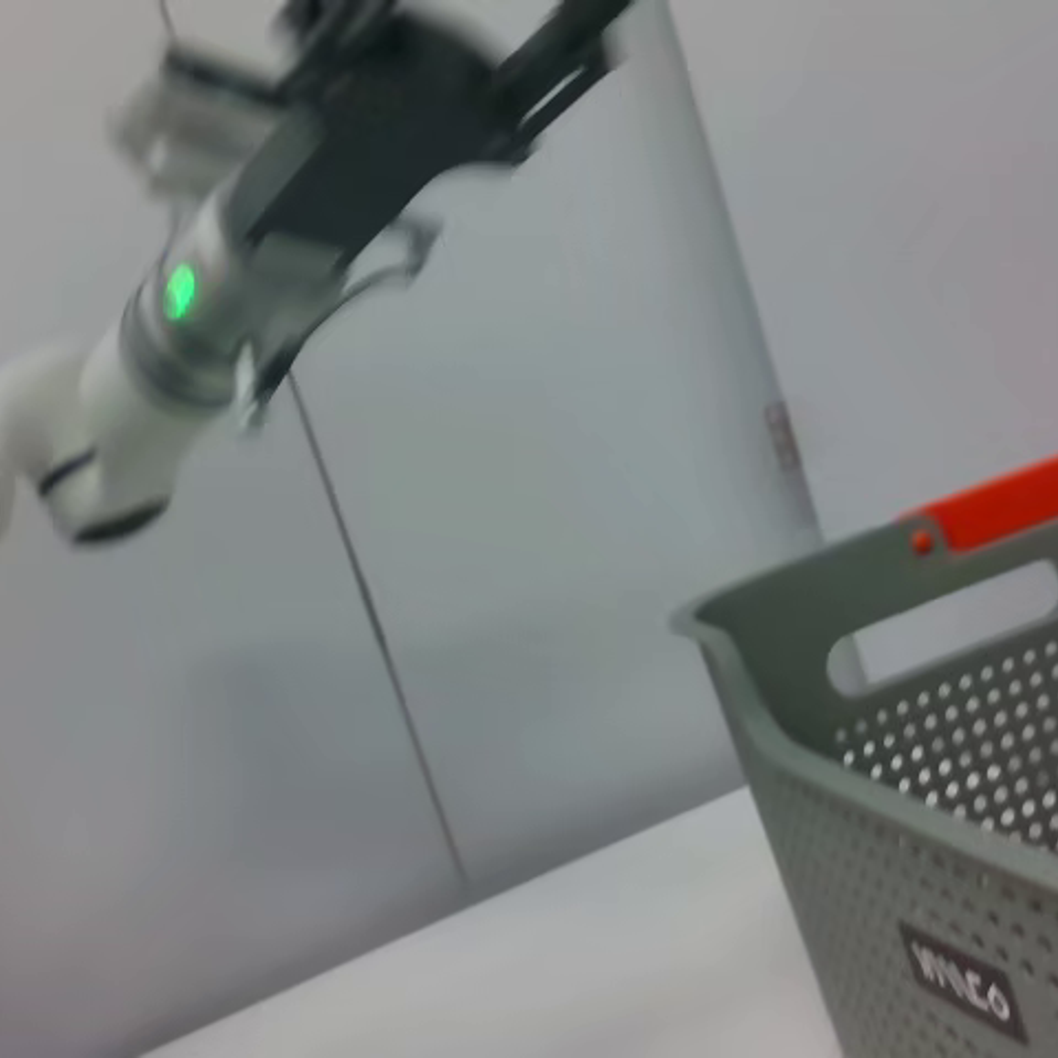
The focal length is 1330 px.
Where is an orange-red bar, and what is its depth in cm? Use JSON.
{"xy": [1023, 499], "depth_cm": 59.1}
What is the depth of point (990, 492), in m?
0.587
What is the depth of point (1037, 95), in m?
0.738
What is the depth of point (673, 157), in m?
0.845
